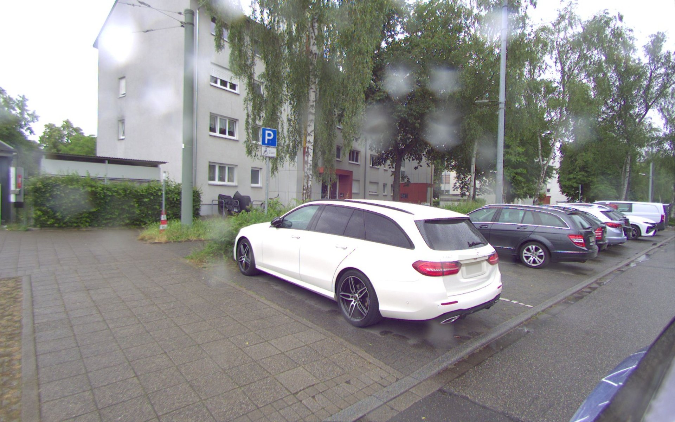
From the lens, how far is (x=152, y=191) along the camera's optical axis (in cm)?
1268

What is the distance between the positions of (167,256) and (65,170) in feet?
24.2

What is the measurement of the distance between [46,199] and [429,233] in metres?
12.1

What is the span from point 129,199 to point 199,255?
22.3 feet

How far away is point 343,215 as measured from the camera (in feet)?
15.8

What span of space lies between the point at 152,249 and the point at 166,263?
1.67m

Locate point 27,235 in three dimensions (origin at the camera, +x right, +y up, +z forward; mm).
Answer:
(-8271, -746, 9460)

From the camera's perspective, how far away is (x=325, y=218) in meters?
4.95

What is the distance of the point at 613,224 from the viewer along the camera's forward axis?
37.3 ft

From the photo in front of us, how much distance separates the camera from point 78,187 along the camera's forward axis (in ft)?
36.7

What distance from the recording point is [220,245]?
7.32m

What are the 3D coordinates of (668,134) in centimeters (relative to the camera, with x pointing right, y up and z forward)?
(2751, 573, 2866)

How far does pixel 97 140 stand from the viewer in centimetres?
2417

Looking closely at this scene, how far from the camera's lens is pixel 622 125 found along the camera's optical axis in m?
32.2

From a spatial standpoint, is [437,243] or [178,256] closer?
[437,243]

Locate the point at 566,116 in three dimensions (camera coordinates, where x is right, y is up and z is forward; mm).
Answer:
(18226, 6806, 27272)

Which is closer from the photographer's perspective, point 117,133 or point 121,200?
point 121,200

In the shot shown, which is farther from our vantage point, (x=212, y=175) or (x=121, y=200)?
(x=212, y=175)

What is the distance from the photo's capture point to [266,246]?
587 centimetres

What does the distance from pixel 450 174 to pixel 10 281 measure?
210 feet

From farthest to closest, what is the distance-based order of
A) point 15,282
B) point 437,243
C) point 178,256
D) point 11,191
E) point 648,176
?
point 648,176 > point 11,191 > point 178,256 > point 15,282 > point 437,243

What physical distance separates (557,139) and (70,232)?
32.7m

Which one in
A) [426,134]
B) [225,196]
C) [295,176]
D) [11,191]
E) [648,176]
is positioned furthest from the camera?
[648,176]
